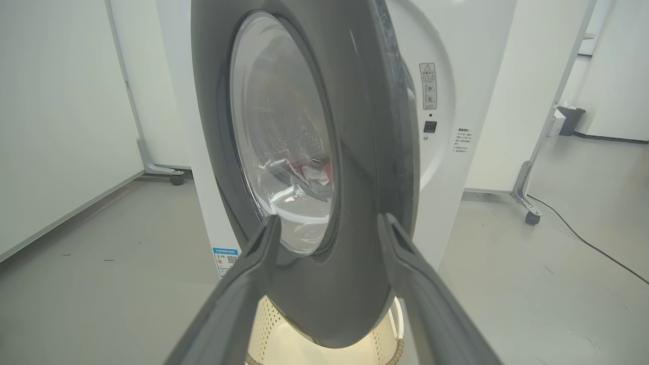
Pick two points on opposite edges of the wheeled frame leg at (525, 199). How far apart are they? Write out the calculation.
Real span ≈ 22.0 cm
Opposite edges: (519, 172), (531, 224)
Span in pixels = √((531 − 519)² + (224 − 172)²) = 53 px
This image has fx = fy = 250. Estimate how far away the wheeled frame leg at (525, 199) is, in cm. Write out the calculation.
Distance = focal length × real span ÷ span in pixels = 250 × 22.0 ÷ 53 = 103.8 cm
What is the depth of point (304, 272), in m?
0.211
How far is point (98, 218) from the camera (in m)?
0.886
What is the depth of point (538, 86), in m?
0.869
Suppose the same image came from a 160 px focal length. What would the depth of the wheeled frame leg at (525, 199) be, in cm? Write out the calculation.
Distance = focal length × real span ÷ span in pixels = 160 × 22.0 ÷ 53 = 66.4 cm
